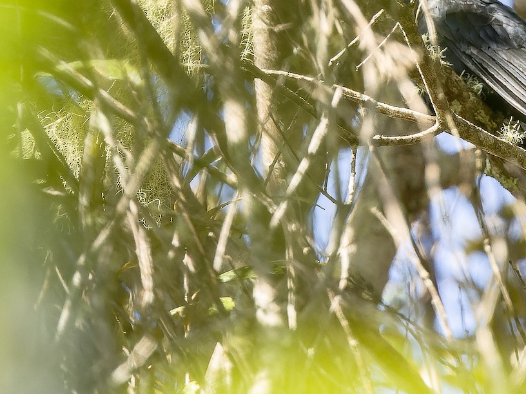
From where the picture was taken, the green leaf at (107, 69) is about 25 in away.
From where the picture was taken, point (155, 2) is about 32 in away.
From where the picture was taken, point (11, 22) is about 18 in away.
